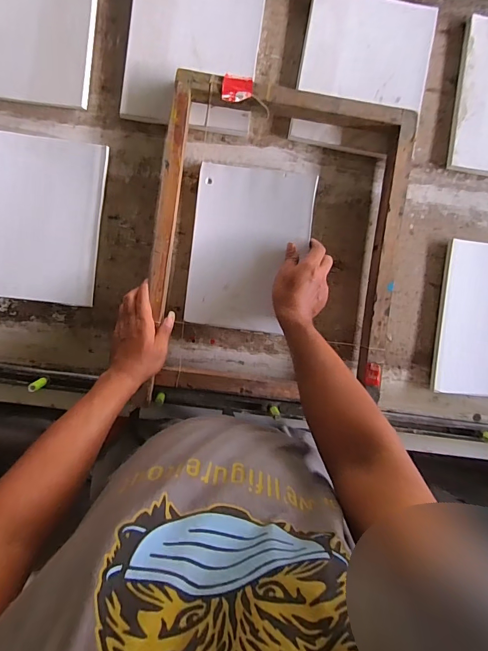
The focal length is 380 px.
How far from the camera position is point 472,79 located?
2.115ft

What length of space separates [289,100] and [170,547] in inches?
24.31

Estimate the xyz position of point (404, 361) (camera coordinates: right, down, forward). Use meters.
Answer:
(0.282, 0.062, 0.681)

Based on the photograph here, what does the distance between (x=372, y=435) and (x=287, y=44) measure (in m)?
0.644

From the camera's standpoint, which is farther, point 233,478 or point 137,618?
point 233,478

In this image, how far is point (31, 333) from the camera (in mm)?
623

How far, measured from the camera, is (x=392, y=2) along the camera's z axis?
616 mm

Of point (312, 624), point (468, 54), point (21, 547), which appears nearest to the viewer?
point (312, 624)

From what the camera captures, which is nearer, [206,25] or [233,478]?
[233,478]

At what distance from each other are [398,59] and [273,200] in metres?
0.329

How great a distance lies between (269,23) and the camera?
61.9 cm

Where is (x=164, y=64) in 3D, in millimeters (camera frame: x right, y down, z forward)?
(-132, -433, 598)

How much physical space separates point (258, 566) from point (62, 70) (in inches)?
28.67

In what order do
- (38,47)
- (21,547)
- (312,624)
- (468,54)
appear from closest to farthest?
(312,624) < (21,547) < (38,47) < (468,54)

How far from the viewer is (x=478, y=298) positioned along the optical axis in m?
0.688

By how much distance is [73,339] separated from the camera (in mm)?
632

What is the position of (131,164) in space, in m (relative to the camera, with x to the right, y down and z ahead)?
(-0.193, -0.276, 0.623)

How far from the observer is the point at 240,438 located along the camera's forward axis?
1.493ft

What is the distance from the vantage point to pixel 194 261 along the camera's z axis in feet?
2.077

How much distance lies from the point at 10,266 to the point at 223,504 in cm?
50.6

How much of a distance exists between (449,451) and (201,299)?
49.5 centimetres

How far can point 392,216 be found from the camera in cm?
61.9

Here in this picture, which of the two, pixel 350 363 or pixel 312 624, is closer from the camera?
pixel 312 624
